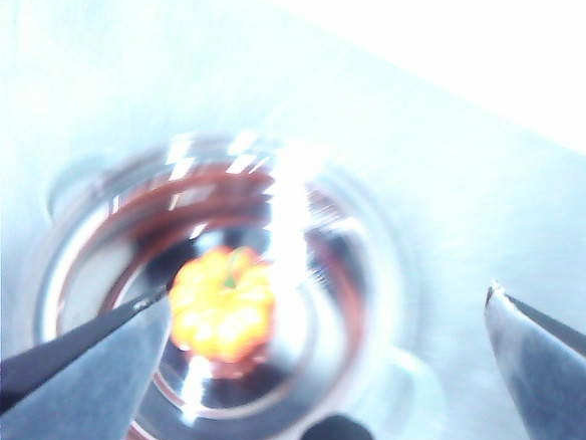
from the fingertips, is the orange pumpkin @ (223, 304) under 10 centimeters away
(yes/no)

No

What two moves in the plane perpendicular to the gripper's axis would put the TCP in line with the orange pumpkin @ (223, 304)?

Left by 7.0 centimeters, down by 9.6 centimeters

